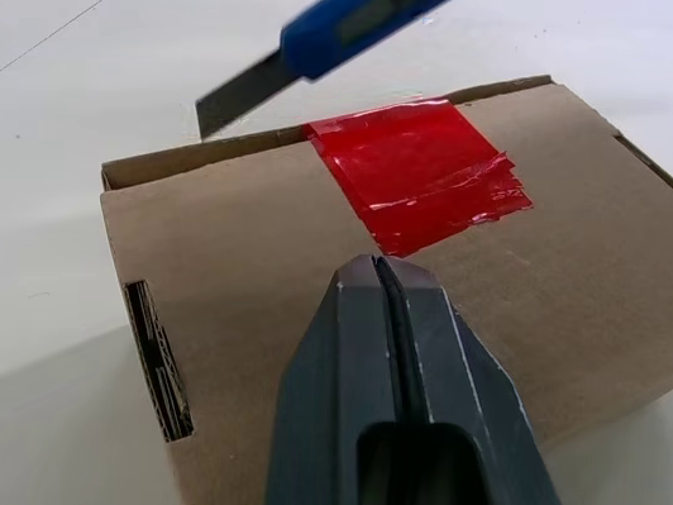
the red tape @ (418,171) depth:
13 centimeters.
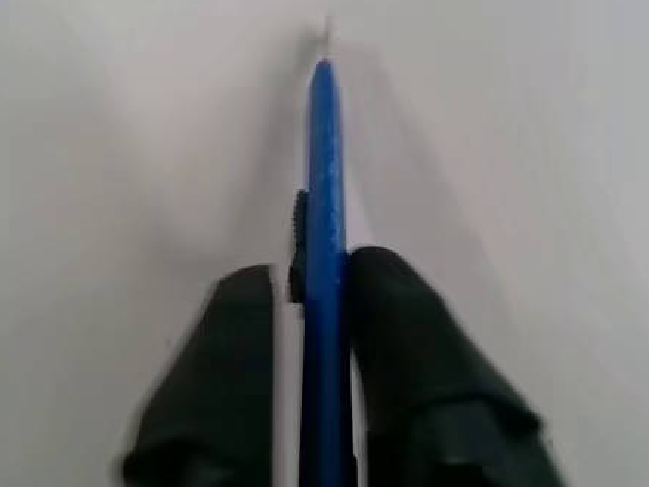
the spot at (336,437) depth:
7 centimeters.
